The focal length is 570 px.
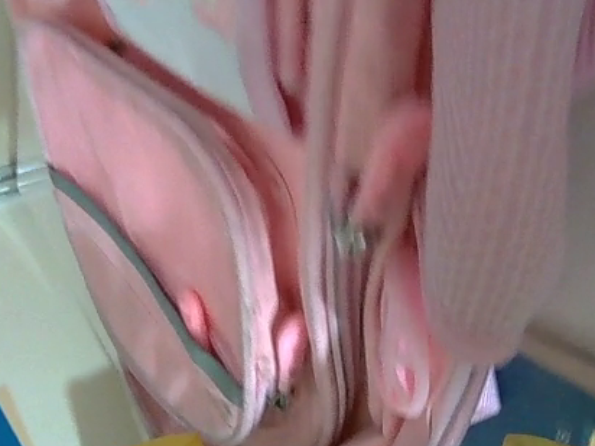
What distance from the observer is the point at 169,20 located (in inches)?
6.79

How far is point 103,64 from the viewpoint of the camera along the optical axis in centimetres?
21.6

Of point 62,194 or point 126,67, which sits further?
point 62,194

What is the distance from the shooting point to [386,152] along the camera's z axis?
116 millimetres

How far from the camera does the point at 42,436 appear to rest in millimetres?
696

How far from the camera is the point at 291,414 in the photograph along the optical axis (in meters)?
0.20

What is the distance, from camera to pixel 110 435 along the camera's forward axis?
2.381 feet

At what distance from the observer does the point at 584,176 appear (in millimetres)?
141

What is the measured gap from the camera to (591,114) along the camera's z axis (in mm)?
135

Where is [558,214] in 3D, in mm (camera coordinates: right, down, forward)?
(45, -2, 94)

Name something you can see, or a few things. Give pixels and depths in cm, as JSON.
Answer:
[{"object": "pink fabric", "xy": [319, 231], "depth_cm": 14.1}]

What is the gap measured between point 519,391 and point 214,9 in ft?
0.48

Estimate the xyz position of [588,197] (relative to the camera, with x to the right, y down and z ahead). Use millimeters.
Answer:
(76, -7, 142)

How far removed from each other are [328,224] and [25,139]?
22.95 inches

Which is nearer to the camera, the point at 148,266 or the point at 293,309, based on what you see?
the point at 293,309

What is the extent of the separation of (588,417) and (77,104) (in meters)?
0.24

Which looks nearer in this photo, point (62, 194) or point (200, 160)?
point (200, 160)
